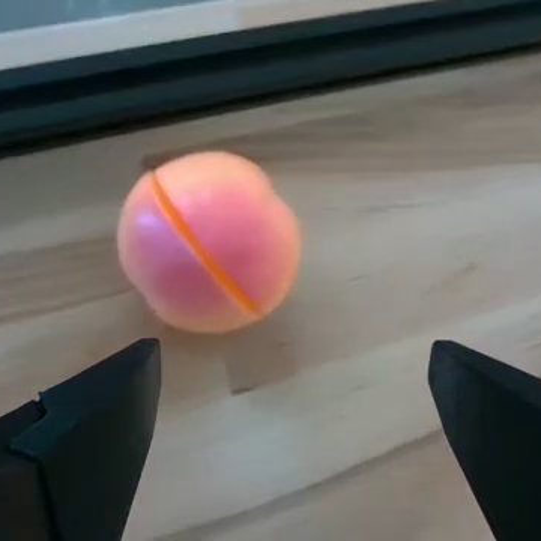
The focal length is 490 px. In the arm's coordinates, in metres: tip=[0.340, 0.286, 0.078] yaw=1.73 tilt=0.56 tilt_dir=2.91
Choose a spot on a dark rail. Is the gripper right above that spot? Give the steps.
Dark rail: pixel (221, 92)
Going straight down, the gripper lands at: (241, 358)
Offset right in the picture ≈ -0.011 m
Offset up in the picture ≈ 0.087 m
Picture right, in the arm's axes = (cos(yaw), sin(yaw)) = (cos(1.73), sin(1.73)) = (-0.159, 0.987)
Picture up, in the arm's axes = (-sin(yaw), cos(yaw)) = (-0.987, -0.159)
Move = offset right · picture right + offset up · picture up = -0.011 · (-0.159, 0.987) + 0.087 · (-0.987, -0.159) = (-0.084, -0.025) m
New position = tip + move = (0.340, 0.286) + (-0.084, -0.025) = (0.256, 0.261) m
Distance to move = √((-0.084)² + (-0.025)²) = 0.088 m
Lined up (within 0.02 m)? 0.088 ≥ 0.02, so no
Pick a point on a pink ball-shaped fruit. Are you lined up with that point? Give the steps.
Pink ball-shaped fruit: pixel (209, 239)
Going straight down, the gripper lands at: (241, 358)
Offset right in the picture ≈ -0.018 m
Offset up in the picture ≈ 0.030 m
Picture right, in the arm's axes = (cos(yaw), sin(yaw)) = (cos(1.73), sin(1.73)) = (-0.159, 0.987)
Picture up, in the arm's axes = (-sin(yaw), cos(yaw)) = (-0.987, -0.159)
Move = offset right · picture right + offset up · picture up = -0.018 · (-0.159, 0.987) + 0.030 · (-0.987, -0.159) = (-0.027, -0.023) m
New position = tip + move = (0.340, 0.286) + (-0.027, -0.023) = (0.313, 0.263) m
Distance to move = √((-0.027)² + (-0.023)²) = 0.035 m
Lined up (within 0.02 m)? 0.035 ≥ 0.02, so no
